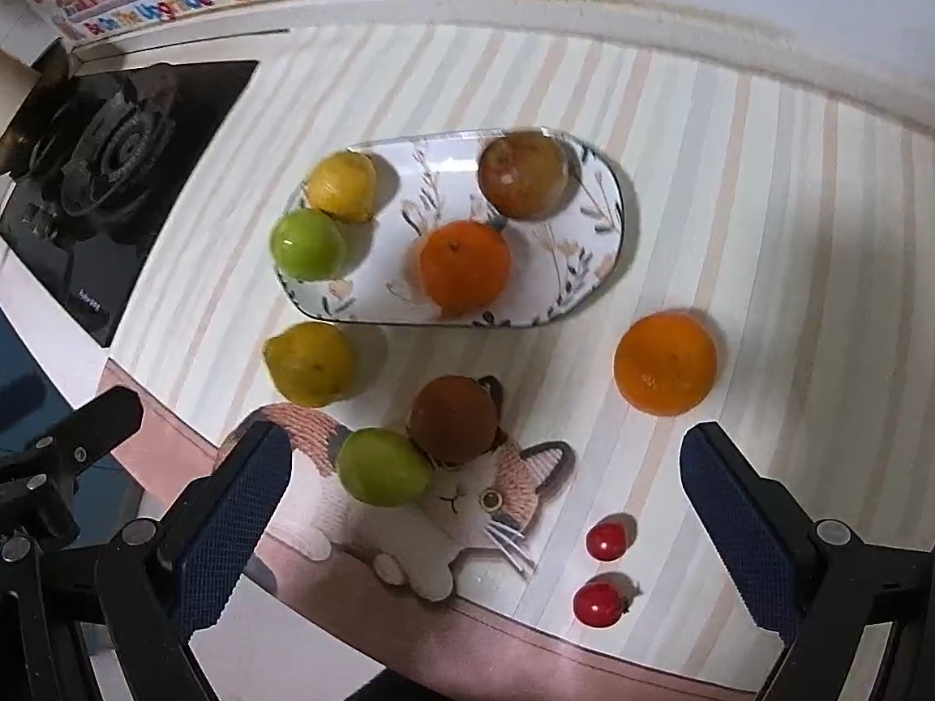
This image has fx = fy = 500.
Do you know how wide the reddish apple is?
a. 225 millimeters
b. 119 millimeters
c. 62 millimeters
c
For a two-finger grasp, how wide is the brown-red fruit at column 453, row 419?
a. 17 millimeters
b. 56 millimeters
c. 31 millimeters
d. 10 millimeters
b
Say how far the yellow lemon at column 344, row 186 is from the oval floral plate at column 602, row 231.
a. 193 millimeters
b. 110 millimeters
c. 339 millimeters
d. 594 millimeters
a
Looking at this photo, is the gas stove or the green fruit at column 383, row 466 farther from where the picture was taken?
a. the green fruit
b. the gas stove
b
